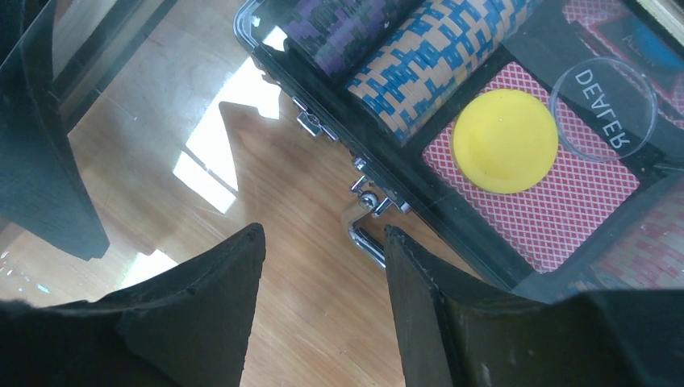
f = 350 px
Q: Jaw opening for the yellow disc at (504, 137)?
a: 2.3 cm
b: 5.0 cm
A: b: 5.0 cm
Q: how far away is the yellow disc at (504, 137) from the camera in this shot
a: 27.3 cm
b: 16.2 cm
A: b: 16.2 cm
